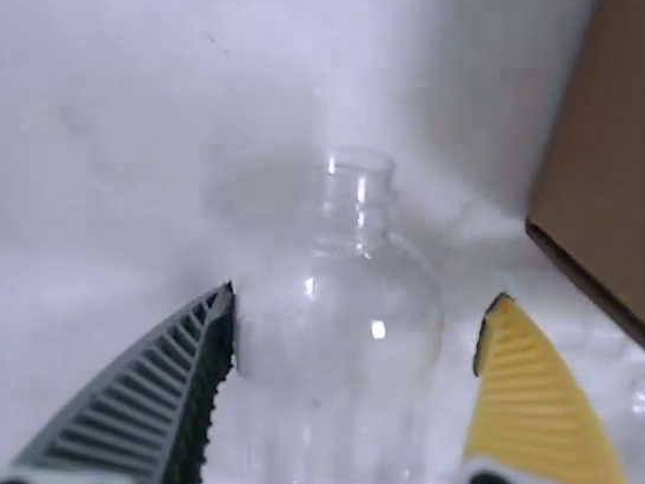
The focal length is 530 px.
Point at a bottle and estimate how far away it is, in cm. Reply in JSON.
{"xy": [340, 313], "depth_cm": 12.5}
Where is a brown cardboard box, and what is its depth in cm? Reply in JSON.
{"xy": [589, 218], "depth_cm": 9.6}
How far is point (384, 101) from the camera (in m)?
0.112
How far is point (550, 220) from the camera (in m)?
0.110
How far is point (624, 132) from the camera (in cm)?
8.8
